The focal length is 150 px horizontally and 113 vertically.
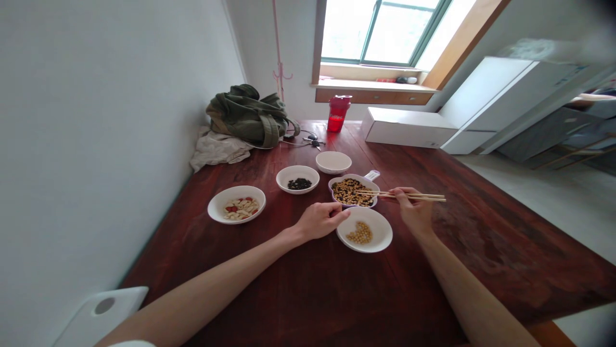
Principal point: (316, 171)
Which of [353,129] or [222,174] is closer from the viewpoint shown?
[222,174]

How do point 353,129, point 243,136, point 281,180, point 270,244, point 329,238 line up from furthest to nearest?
point 353,129
point 243,136
point 281,180
point 329,238
point 270,244

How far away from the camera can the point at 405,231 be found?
0.37 meters

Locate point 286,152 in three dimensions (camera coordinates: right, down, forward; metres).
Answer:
(-0.116, -0.097, 0.599)

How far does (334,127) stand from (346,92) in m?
1.29

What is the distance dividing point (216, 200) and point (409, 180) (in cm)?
57.7

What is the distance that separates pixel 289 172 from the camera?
44.0cm

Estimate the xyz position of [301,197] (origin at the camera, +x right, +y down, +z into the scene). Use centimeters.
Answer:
(-4.0, 9.8, 43.1)

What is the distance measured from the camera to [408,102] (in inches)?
82.55

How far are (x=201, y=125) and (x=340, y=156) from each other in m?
0.53

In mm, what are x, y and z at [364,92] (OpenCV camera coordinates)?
(553, -1175, 1727)

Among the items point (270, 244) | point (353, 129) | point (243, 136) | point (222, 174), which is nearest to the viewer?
point (270, 244)

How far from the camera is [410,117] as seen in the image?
27.39 inches

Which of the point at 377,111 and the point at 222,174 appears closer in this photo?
the point at 222,174

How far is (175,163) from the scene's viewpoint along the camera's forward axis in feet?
1.44

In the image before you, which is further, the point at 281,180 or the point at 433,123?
the point at 433,123

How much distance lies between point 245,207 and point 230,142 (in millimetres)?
304

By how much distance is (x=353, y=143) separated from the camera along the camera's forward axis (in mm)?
688

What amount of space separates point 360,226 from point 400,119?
1.999 ft

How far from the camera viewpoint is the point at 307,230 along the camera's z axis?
0.31 metres

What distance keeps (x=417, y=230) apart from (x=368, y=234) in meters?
0.10

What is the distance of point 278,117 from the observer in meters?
0.64

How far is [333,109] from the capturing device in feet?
2.19
